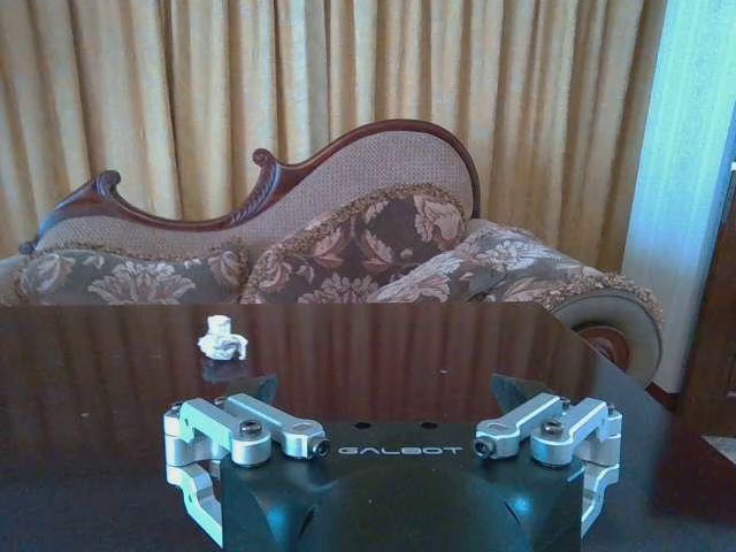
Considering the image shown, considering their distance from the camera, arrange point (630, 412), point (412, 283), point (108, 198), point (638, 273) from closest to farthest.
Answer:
point (630, 412), point (412, 283), point (108, 198), point (638, 273)

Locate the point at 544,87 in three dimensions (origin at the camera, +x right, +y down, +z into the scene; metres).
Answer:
(0.878, -0.926, 2.172)

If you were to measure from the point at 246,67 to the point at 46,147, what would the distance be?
1.002 meters

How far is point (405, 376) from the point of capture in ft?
1.263

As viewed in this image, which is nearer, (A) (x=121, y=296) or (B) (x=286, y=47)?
(A) (x=121, y=296)

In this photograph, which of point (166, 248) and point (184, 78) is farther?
point (184, 78)

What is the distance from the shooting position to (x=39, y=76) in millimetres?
1974

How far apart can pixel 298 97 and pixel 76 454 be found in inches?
78.26

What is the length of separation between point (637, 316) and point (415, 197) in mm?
740

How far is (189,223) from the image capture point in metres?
1.670

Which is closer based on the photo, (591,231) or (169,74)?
(169,74)

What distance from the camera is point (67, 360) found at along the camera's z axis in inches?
15.69

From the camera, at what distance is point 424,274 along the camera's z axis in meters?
1.233

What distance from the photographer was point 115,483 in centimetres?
26.4

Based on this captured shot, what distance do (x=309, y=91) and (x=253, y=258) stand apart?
92.7cm

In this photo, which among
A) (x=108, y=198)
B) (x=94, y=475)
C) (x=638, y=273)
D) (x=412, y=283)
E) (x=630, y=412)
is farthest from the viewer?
(x=638, y=273)

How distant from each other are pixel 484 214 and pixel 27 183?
221.6 centimetres

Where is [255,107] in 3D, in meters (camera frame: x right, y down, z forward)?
(-0.496, -0.789, 2.067)

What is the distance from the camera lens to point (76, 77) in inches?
78.16

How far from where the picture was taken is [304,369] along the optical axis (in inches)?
15.40

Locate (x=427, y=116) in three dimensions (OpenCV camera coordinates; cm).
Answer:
(30.5, -77.7, 215.5)

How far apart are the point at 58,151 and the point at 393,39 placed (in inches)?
64.66

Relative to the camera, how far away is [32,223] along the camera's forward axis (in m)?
2.166
